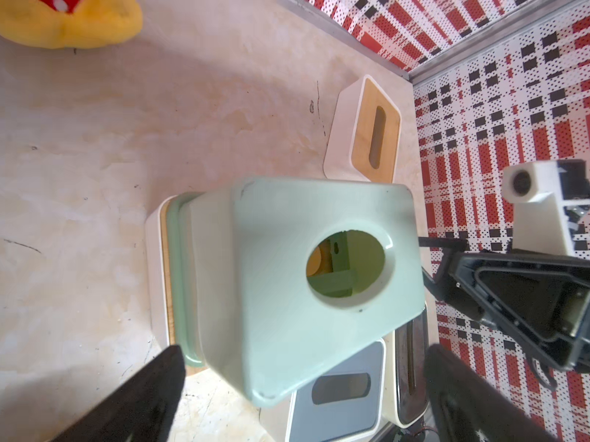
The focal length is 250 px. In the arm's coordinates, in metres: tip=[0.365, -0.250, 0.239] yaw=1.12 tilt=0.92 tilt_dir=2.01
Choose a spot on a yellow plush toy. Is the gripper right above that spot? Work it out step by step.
Yellow plush toy: at (40, 23)
Where the gripper would land: (267, 343)
Error right in the picture: about -0.120 m
Error up in the picture: about 0.201 m
Picture right, in the arm's axes = (cos(yaw), sin(yaw)) = (cos(1.12), sin(1.12)) = (0.436, 0.900)
Picture up, in the arm's axes = (-sin(yaw), cos(yaw)) = (-0.900, 0.436)
Move = error right * picture right + error up * picture up = -0.120 * (0.436, 0.900) + 0.201 * (-0.900, 0.436) = (-0.233, -0.020) m
Goal = tip + move = (0.365, -0.250) + (-0.233, -0.020) = (0.132, -0.270) m
Length of the move = sqrt((-0.233)^2 + (-0.020)^2) = 0.234 m
Lined up (within 0.02 m)? 0.234 >= 0.02, so no
